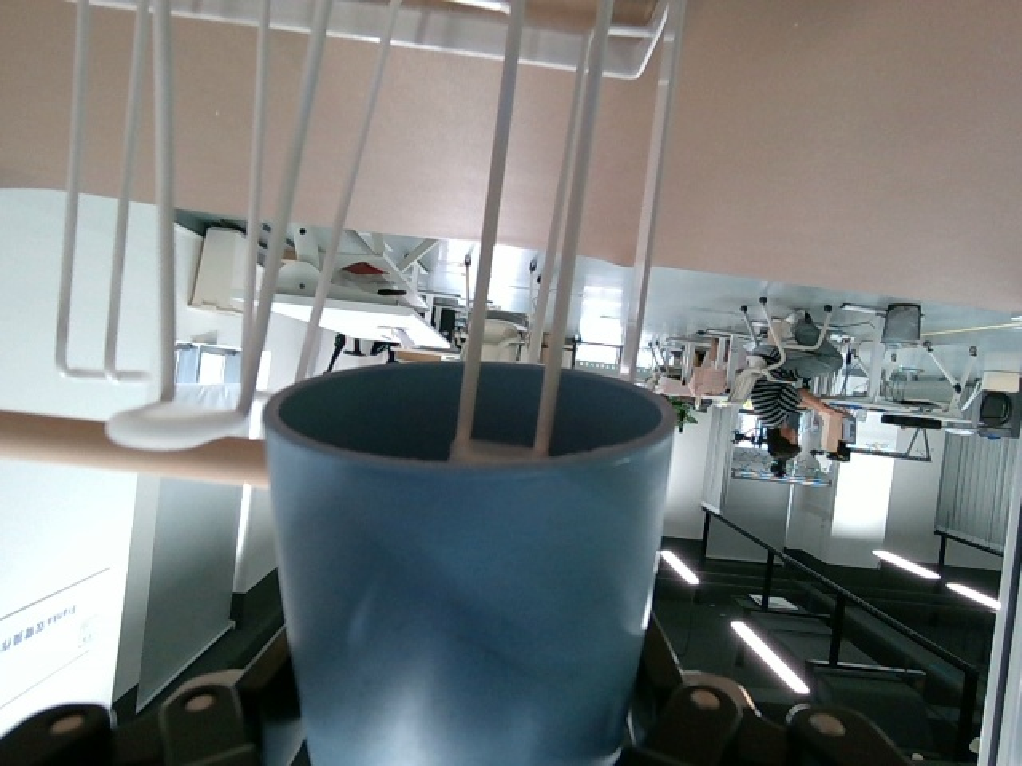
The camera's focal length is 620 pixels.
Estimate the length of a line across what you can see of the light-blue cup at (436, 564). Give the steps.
Actual span: about 6.4 cm
Endpoints: (280, 564), (655, 564)
Apparent span = 655 - 280 = 375 px
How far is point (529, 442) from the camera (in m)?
0.142
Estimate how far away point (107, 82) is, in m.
0.319
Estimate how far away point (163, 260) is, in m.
0.197
